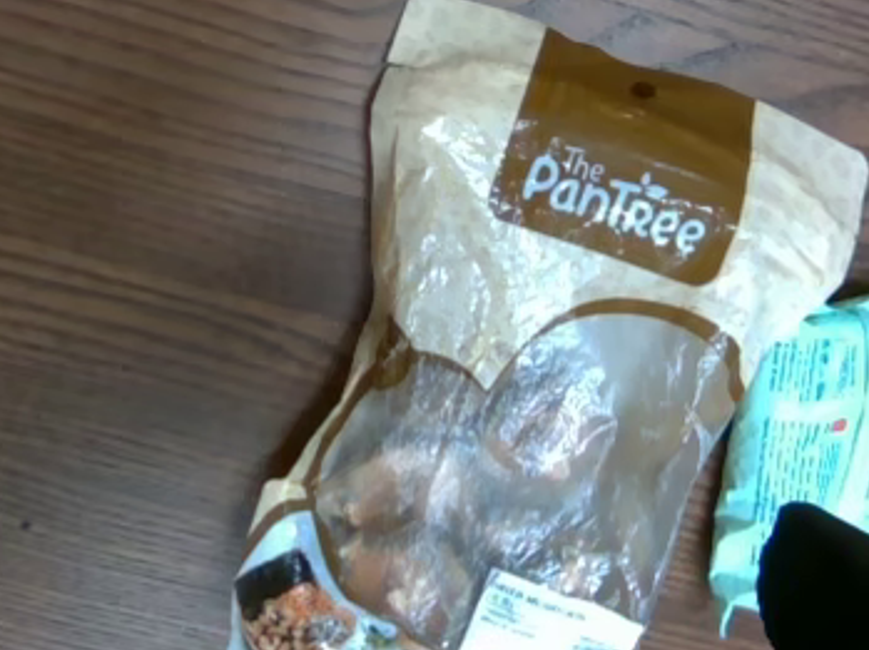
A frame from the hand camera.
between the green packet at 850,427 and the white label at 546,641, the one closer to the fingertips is the white label.
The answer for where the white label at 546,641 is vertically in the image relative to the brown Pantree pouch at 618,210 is down.
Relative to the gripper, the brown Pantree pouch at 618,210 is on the right.
